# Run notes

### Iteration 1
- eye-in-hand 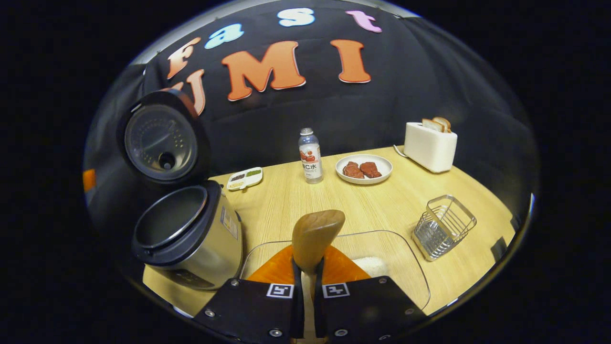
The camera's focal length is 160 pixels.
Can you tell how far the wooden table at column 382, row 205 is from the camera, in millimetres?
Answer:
roughly 346 millimeters
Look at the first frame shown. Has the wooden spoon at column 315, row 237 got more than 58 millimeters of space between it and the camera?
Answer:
yes

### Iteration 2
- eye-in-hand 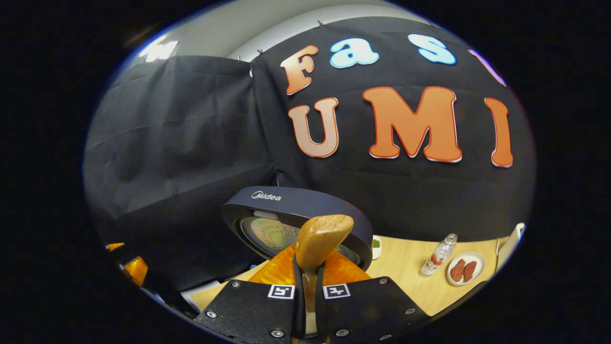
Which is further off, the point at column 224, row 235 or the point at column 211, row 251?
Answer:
the point at column 224, row 235
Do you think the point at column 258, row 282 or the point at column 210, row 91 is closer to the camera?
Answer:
the point at column 258, row 282
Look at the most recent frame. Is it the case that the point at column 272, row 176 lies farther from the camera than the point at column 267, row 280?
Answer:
yes
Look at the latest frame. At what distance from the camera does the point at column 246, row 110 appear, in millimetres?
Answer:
roughly 859 millimeters
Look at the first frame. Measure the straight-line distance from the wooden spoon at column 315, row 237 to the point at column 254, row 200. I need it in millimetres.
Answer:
roughly 434 millimeters
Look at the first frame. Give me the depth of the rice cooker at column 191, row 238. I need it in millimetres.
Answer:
roughly 133 millimeters
